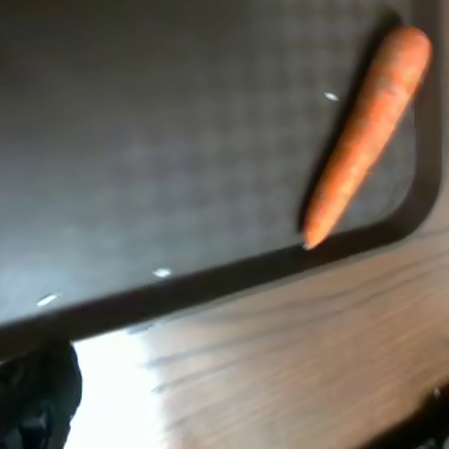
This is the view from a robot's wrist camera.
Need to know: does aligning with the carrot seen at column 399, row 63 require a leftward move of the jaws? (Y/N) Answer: N.
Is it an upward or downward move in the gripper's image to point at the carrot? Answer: Up.
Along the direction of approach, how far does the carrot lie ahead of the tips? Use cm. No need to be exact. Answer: Approximately 17 centimetres.
